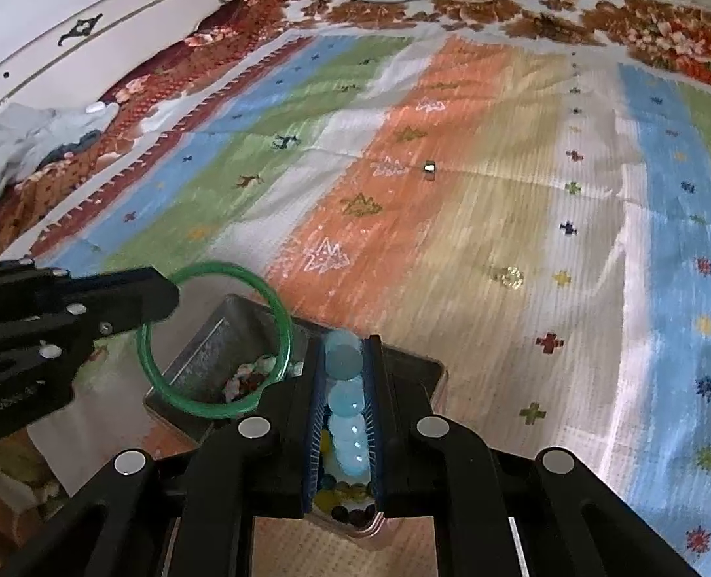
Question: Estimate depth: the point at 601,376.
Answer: 0.226 m

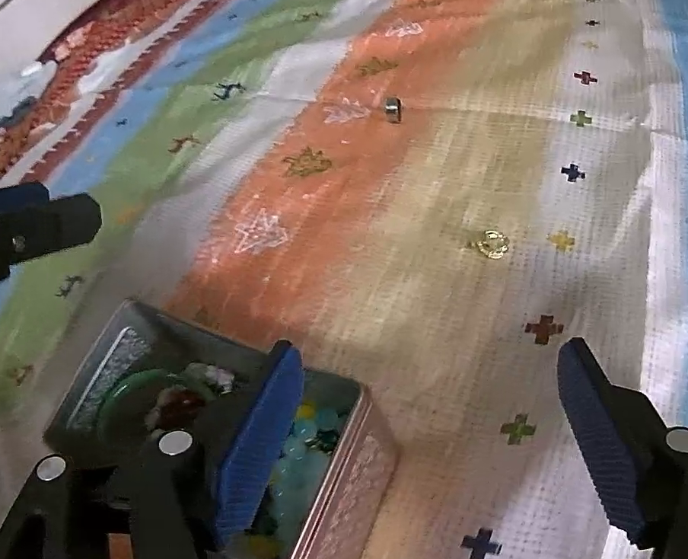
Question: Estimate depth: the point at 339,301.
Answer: 0.271 m

